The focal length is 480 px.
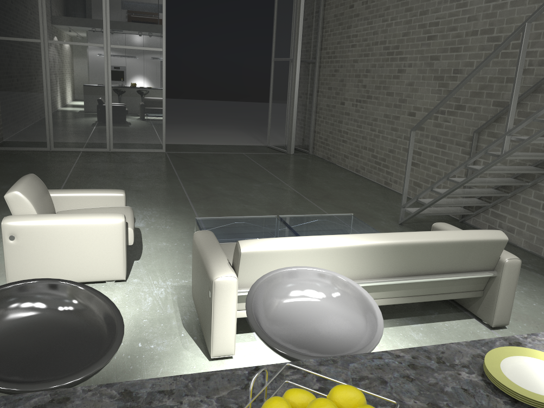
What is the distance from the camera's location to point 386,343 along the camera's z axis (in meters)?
3.07

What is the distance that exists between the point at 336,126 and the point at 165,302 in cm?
686

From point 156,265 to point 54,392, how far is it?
3.21 m

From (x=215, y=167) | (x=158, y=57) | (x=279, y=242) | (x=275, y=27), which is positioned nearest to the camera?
(x=279, y=242)

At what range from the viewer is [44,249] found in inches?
136

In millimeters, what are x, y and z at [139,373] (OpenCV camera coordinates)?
(-723, 922, 2625)

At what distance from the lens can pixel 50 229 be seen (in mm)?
3437

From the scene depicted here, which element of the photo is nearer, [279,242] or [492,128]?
[279,242]

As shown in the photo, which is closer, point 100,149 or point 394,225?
point 394,225

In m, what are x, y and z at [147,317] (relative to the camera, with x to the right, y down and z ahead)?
(-0.83, 0.76, 3.23)

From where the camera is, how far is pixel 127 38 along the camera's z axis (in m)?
9.15

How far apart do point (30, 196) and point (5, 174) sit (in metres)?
4.12

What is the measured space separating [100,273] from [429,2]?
5.61 m

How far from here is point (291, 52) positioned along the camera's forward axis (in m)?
10.2

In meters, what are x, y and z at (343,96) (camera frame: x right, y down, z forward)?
(1.38, -2.06, 9.25)

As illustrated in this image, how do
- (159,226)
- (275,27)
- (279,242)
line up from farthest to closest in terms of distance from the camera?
1. (275,27)
2. (159,226)
3. (279,242)

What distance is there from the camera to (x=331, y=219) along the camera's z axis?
15.9 feet

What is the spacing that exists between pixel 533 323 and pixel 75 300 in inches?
126

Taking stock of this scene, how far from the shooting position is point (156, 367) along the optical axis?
106 inches

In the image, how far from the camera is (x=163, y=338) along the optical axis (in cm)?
298

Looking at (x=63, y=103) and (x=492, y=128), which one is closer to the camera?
(x=492, y=128)

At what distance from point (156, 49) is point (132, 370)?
7.89 m

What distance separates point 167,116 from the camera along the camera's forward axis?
58.5 feet
